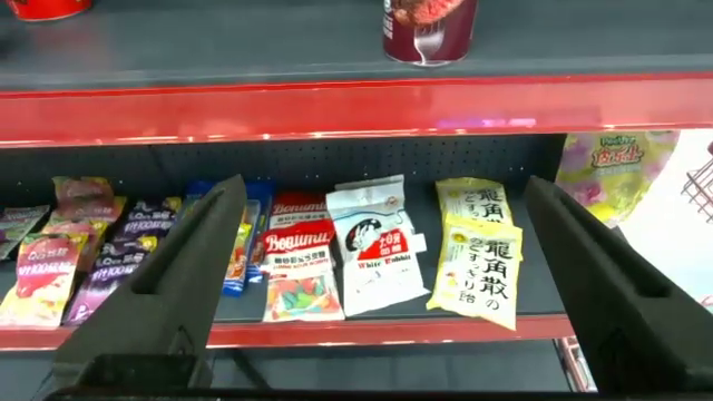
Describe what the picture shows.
A dark two-fingered gripper reaches toward a grey shelf with red edges that holds a row of colourful candy and snack packets, with part of a can visible on the shelf above.
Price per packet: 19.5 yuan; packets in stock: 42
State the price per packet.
The price per packet is 19.5 yuan.
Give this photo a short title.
Gripper Facing a Snack Shelf
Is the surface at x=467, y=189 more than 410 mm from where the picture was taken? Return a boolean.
true
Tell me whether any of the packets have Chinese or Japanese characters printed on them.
Yes, some of the packets have such characters printed on them.
